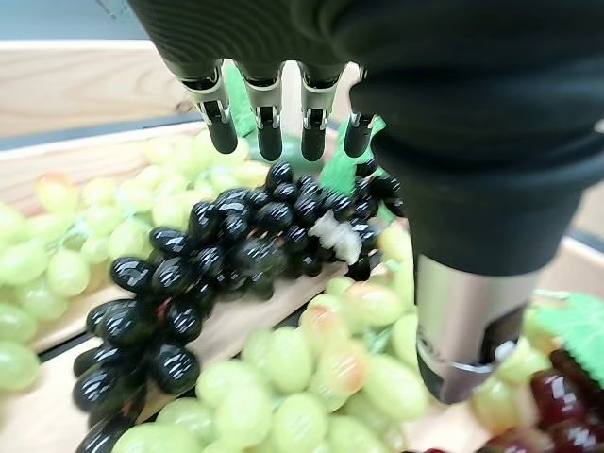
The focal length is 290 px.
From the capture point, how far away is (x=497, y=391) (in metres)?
0.178

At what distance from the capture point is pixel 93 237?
198 mm

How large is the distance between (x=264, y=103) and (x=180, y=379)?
138 mm

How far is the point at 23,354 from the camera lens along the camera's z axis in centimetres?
14.9

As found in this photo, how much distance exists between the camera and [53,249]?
186 millimetres

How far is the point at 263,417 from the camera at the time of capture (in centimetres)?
12.2

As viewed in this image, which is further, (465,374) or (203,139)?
(203,139)

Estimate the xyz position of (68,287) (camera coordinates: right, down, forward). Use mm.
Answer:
(-140, 26, 174)

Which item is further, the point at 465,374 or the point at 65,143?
the point at 65,143

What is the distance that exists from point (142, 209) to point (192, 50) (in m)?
0.165

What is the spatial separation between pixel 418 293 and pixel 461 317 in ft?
0.039

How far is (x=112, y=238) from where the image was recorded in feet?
0.642

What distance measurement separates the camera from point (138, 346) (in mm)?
141

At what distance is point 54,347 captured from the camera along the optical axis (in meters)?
0.165

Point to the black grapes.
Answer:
(227, 260)

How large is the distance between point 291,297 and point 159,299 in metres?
0.083

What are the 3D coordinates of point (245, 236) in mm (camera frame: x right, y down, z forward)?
(-39, -4, 184)

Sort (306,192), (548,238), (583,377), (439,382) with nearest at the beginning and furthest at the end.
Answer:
1. (548,238)
2. (439,382)
3. (583,377)
4. (306,192)
